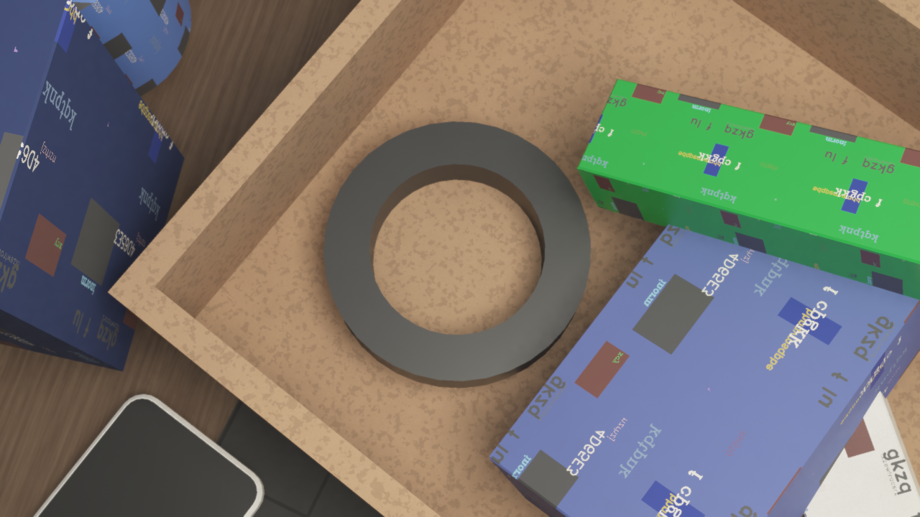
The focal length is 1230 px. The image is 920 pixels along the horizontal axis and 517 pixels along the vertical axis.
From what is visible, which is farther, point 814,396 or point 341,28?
point 341,28

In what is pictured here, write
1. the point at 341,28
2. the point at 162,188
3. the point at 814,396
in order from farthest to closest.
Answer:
the point at 162,188
the point at 341,28
the point at 814,396

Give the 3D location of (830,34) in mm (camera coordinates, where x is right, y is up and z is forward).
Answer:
(166, 100, 550)

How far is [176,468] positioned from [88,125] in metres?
0.16

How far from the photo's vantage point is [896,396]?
54.0 cm

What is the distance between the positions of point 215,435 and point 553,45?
237 mm

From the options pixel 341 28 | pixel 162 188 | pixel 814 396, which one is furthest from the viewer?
pixel 162 188

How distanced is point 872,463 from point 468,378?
0.544 feet

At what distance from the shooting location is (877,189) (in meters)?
0.44

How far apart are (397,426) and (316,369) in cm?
4.4

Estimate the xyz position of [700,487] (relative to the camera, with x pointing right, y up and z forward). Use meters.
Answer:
(0.088, -0.084, 0.449)

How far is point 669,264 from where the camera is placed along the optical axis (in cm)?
49.1

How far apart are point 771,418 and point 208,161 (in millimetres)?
278

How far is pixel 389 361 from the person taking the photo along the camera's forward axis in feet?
1.70

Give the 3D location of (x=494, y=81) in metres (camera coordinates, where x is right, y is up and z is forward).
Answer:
(0.016, 0.083, 0.573)

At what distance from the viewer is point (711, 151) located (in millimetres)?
467

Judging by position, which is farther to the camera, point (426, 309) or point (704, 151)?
point (426, 309)

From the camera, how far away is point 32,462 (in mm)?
537

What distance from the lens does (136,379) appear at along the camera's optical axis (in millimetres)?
545

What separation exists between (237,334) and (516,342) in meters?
0.13

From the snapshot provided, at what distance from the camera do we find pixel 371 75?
0.54m

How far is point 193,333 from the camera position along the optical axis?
1.554 feet
